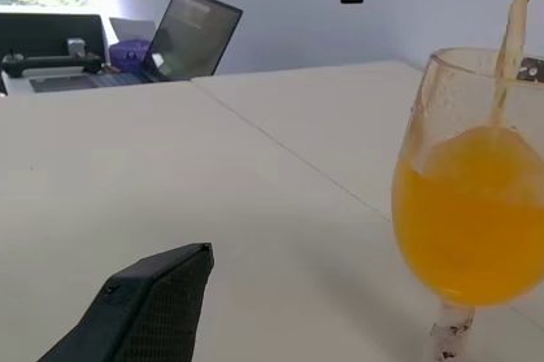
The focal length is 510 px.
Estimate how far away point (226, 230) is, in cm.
38.5
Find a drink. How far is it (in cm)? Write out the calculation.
Pixel: (477, 214)
Edge pixels: (414, 272), (538, 156)
Apparent span = √((538 - 414)² + (272 - 156)²) = 170 px
True span ≈ 6.2 cm
Depth = focal length · true span / apparent span = 510 · 6.2 / 170 = 18.6 cm
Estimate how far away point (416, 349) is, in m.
0.294
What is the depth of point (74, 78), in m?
1.123
